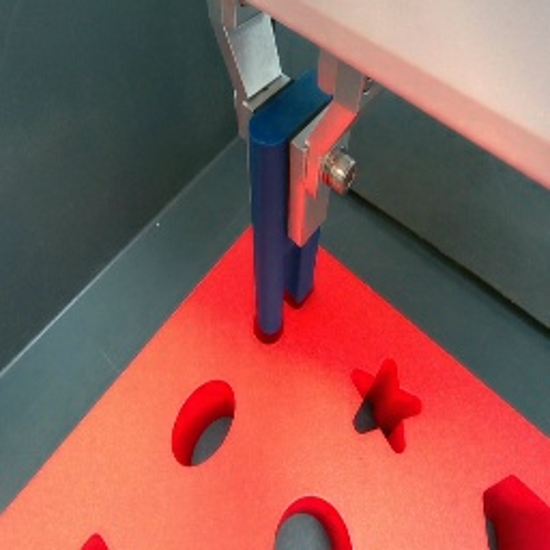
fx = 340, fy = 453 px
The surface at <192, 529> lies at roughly 15.1 centimeters from the camera.
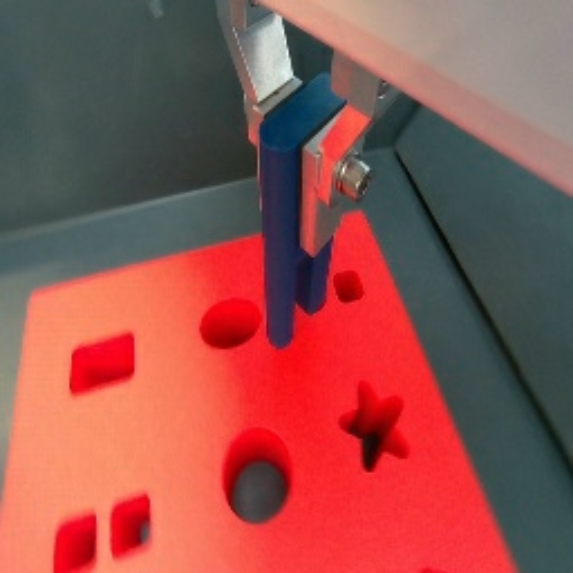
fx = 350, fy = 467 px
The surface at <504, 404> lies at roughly 25.0 centimeters from the camera.
